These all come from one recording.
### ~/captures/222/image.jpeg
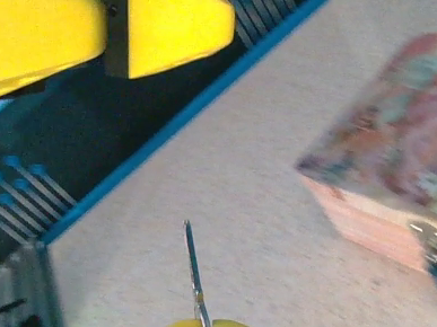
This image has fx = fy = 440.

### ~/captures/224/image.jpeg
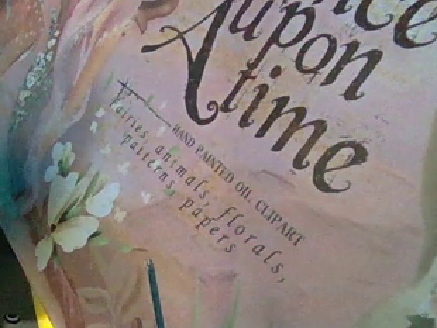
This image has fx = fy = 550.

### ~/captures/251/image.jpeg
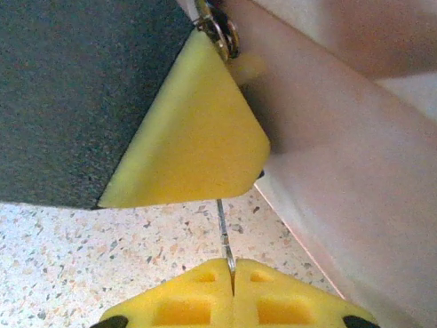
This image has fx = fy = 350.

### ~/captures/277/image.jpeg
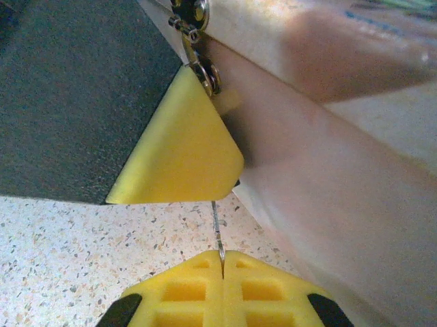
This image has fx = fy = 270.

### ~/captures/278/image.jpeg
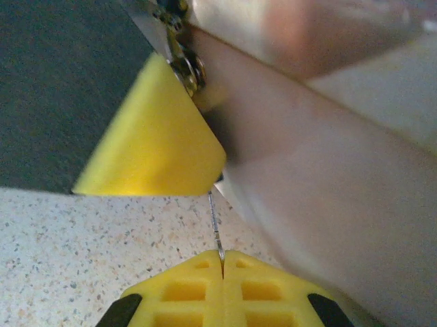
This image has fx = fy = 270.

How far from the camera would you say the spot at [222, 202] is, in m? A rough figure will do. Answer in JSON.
{"answer_m": 0.17}
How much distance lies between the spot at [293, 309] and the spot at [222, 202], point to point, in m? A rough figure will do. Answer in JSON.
{"answer_m": 0.11}
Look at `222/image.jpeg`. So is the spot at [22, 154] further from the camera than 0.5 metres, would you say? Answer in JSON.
{"answer": true}
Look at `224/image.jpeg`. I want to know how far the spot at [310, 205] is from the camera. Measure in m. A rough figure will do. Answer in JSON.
{"answer_m": 0.10}
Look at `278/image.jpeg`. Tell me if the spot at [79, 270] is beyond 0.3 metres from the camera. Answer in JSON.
{"answer": false}
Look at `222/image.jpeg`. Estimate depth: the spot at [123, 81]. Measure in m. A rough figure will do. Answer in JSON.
{"answer_m": 0.75}
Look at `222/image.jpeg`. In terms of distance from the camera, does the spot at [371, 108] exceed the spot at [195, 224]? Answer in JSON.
{"answer": false}
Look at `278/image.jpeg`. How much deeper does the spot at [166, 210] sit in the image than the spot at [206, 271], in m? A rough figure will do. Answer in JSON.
{"answer_m": 0.10}
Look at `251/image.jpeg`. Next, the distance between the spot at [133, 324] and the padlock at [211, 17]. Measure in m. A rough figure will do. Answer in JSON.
{"answer_m": 0.07}
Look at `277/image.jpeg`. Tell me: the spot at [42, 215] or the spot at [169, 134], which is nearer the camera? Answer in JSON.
{"answer": "spot at [169, 134]"}
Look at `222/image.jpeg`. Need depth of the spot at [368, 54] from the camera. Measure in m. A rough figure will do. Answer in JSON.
{"answer_m": 0.59}
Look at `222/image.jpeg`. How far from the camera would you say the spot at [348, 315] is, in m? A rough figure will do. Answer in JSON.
{"answer_m": 0.34}
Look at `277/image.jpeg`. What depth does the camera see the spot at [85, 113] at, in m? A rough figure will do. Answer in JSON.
{"answer_m": 0.05}
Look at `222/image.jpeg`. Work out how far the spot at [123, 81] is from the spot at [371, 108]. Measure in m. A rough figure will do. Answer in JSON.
{"answer_m": 0.49}
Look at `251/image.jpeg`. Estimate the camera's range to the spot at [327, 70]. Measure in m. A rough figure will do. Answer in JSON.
{"answer_m": 0.06}
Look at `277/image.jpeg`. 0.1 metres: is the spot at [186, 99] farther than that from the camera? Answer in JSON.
{"answer": false}
